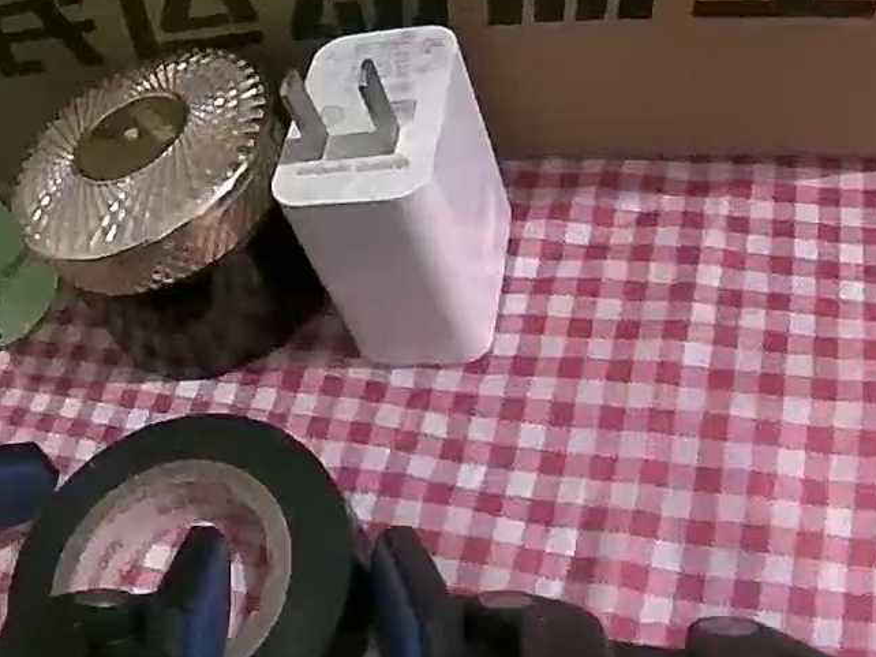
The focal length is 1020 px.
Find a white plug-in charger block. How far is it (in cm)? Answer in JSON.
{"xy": [390, 191], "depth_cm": 15.8}
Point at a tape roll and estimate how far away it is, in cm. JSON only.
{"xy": [299, 623], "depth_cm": 14.0}
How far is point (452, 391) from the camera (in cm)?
18.7
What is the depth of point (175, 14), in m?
0.20
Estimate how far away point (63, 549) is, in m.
0.16
